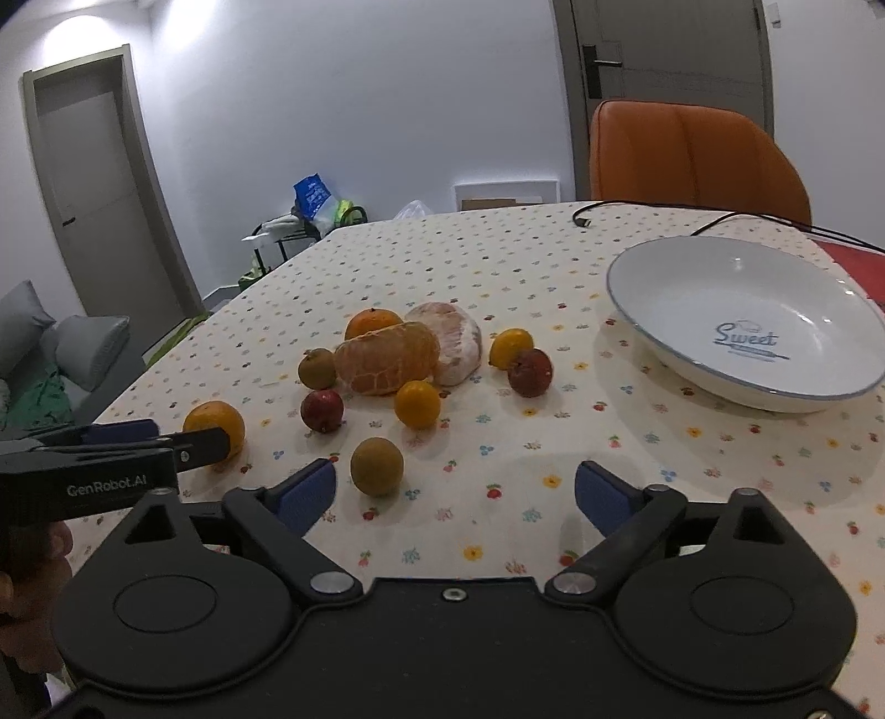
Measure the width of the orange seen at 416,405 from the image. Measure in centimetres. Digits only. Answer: 2.4
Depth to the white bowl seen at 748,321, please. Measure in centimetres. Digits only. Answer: 24.3
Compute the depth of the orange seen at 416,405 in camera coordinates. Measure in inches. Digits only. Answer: 8.3
